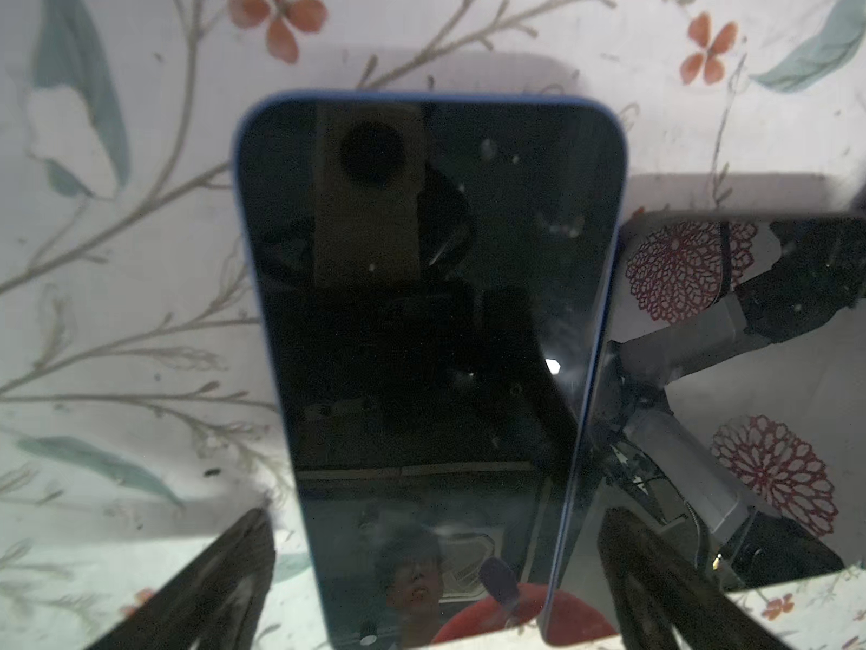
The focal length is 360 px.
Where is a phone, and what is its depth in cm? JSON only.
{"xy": [434, 450], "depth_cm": 9.0}
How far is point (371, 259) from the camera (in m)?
0.07
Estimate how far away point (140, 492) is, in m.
0.09
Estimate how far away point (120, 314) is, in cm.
7.1
